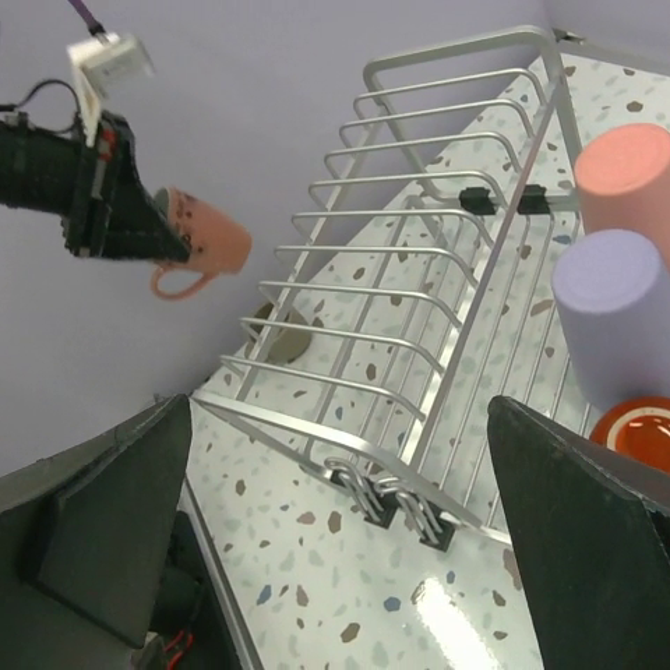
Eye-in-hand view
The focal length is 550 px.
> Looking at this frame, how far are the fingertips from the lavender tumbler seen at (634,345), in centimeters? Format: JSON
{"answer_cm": 24.9}
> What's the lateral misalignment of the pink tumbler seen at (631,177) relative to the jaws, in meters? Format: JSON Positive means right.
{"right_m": 0.181}
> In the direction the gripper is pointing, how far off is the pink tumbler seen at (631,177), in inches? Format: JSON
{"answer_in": 8.5}
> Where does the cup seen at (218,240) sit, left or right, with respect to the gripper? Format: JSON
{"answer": "left"}
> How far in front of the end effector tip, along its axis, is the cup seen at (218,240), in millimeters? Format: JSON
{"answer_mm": 309}
